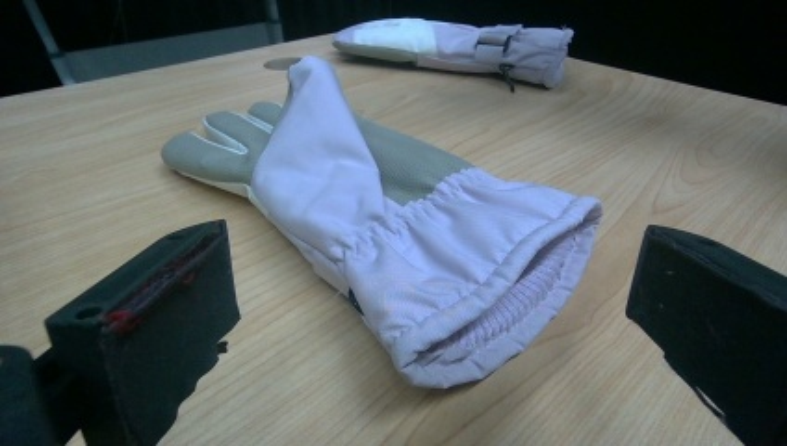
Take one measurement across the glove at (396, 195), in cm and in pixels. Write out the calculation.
Physical span: about 16.6 cm
Edges: (287, 98), (542, 326)
Apparent span = sqrt((542 - 287)^2 + (326 - 98)^2) = 342 px
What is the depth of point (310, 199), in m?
0.18
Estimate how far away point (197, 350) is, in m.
0.07
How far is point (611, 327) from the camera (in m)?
0.16
